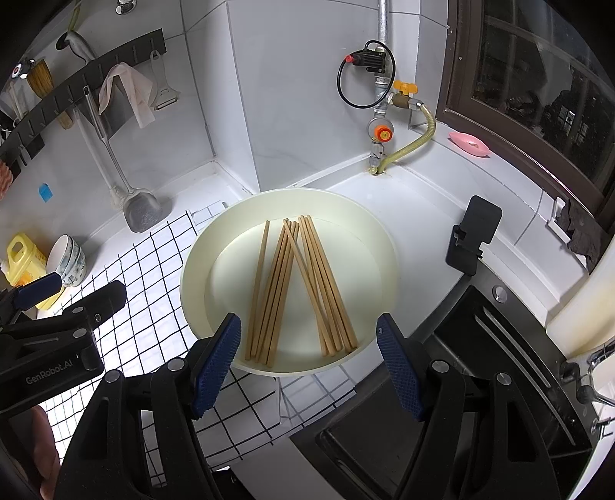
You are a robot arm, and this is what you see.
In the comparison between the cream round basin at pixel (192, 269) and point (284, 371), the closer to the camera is point (284, 371).
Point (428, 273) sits three hundred sixty-four millimetres from the camera.
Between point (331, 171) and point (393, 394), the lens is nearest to point (393, 394).
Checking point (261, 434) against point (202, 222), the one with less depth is point (261, 434).
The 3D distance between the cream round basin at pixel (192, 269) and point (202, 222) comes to one hundred seventy millimetres.
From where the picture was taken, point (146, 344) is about three hundred five millimetres away.
